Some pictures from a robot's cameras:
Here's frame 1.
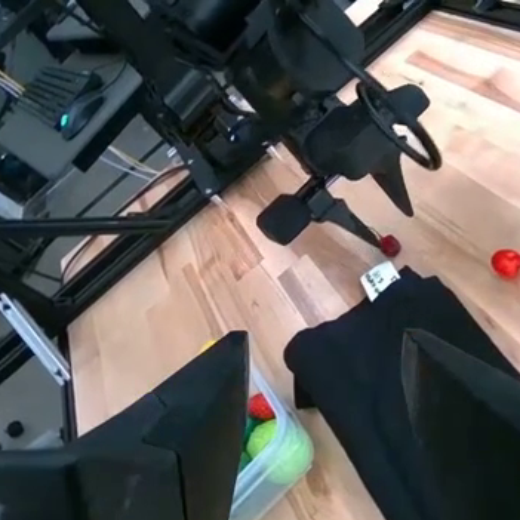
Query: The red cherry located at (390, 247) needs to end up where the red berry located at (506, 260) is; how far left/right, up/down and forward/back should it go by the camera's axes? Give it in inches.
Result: Right by 3 inches, down by 1 inch, back by 3 inches.
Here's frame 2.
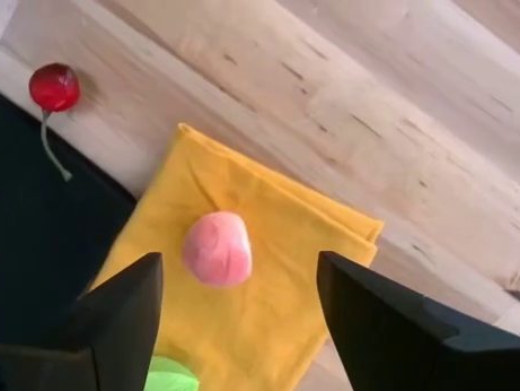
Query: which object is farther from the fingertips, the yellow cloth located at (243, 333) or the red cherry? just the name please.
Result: The red cherry.
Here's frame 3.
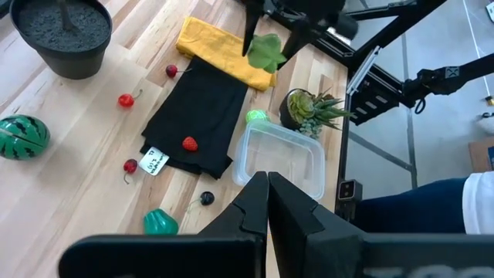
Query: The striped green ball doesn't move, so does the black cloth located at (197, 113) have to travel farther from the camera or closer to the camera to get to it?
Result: Closer.
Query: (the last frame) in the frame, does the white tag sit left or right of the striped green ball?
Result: Right.
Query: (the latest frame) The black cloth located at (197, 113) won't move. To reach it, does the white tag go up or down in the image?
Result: Up.
